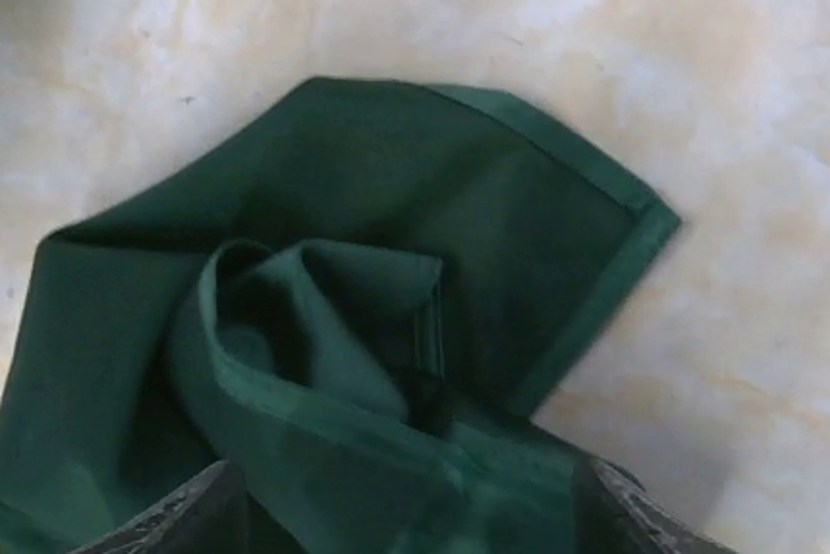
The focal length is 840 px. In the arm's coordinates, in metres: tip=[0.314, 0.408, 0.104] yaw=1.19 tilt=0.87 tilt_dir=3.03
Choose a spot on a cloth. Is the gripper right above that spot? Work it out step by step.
Cloth: pixel (319, 317)
Going straight down, the gripper lands at: (455, 452)
Error right in the picture ≈ -0.035 m
Error up in the picture ≈ 0.029 m
Picture right, in the arm's axes = (cos(yaw), sin(yaw)) = (cos(1.19), sin(1.19)) = (0.372, 0.928)
Picture up, in the arm's axes = (-sin(yaw), cos(yaw)) = (-0.928, 0.372)
Move = error right * picture right + error up * picture up = -0.035 * (0.372, 0.928) + 0.029 * (-0.928, 0.372) = (-0.040, -0.022) m
Goal = tip + move = (0.314, 0.408) + (-0.040, -0.022) = (0.274, 0.386) m
Distance to move = sqrt((-0.040)^2 + (-0.022)^2) = 0.046 m
Lined up (within 0.02 m)? 0.046 >= 0.02, so no
